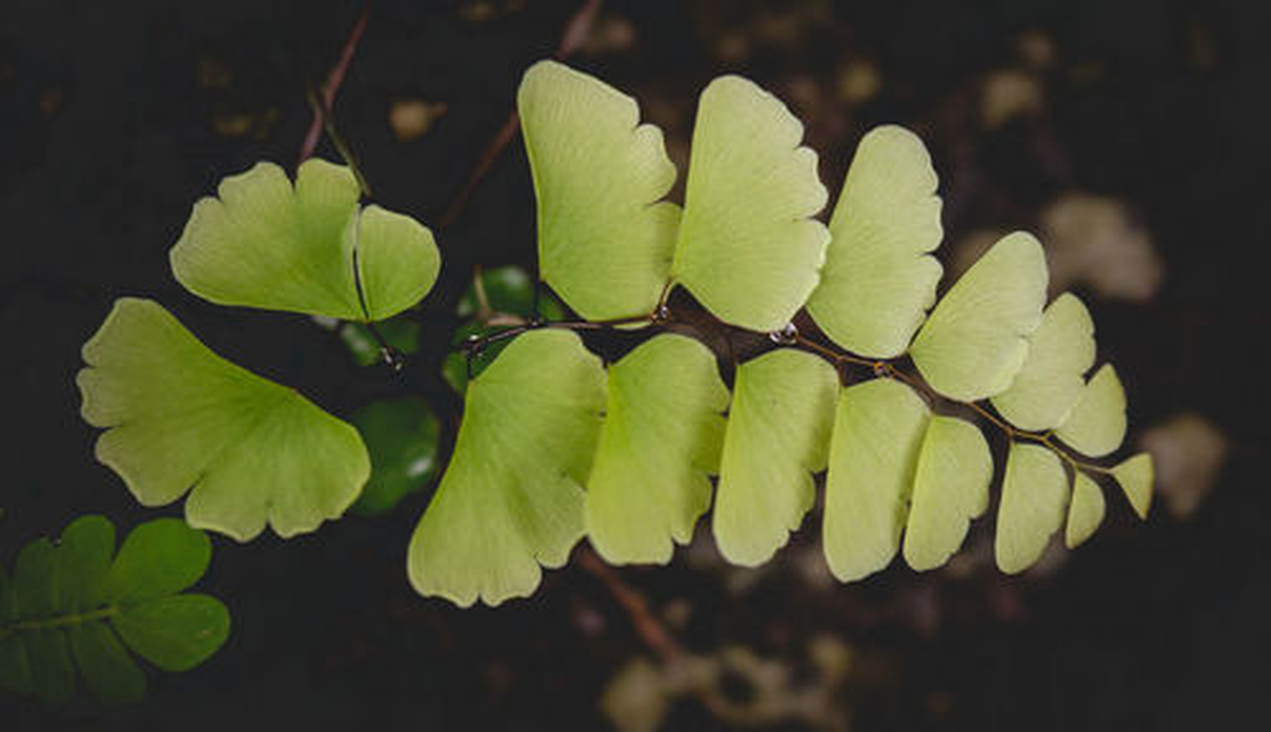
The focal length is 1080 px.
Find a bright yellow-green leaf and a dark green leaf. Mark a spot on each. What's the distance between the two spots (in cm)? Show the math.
Bright yellow-green leaf: pixel (212, 430), depth ≈ 8.9 cm
Dark green leaf: pixel (174, 629), depth ≈ 9.6 cm
Offset across the image ≈ 1.9 cm
Depth offset = 9.6 − 8.9 = 0.7 cm
Straight-line distance = √(offset across the image² + depth offset²) = √(1.9² + 0.7²) = 2.0 cm
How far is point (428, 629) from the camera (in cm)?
13.6
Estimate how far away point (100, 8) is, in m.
0.126
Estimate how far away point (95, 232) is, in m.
0.123
